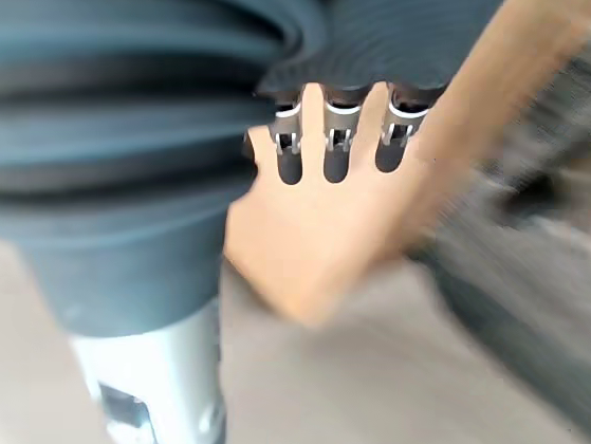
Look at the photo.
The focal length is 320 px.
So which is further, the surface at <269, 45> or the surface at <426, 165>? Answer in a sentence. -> Of the pair the surface at <269, 45> and the surface at <426, 165>, the one farther out is the surface at <426, 165>.
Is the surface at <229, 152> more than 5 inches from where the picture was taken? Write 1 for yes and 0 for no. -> 0
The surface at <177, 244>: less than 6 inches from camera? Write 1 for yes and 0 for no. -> 1
